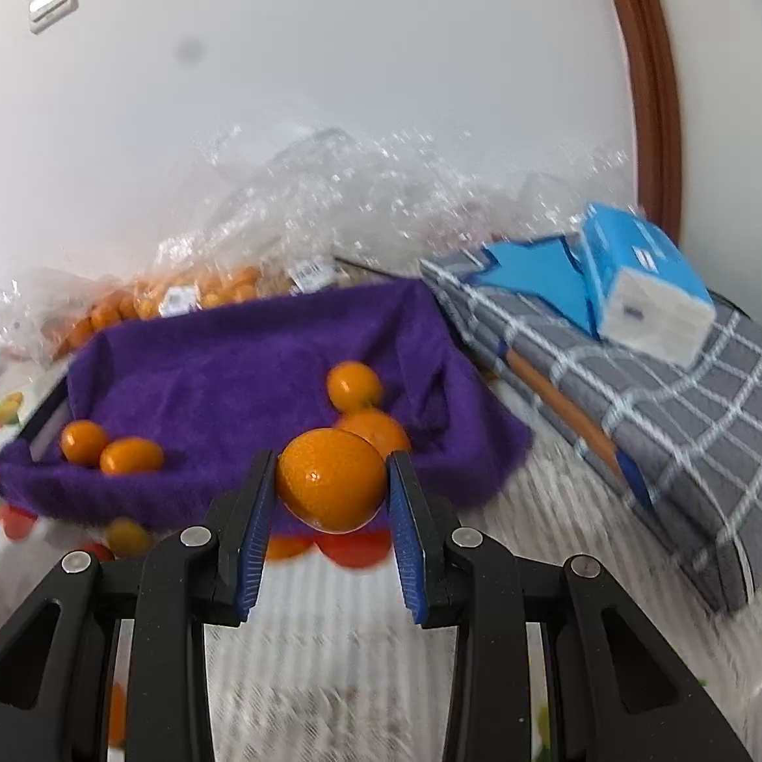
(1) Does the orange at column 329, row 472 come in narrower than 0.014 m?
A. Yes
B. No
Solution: B.
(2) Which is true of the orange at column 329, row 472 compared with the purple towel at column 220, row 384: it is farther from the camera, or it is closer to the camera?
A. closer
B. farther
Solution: A.
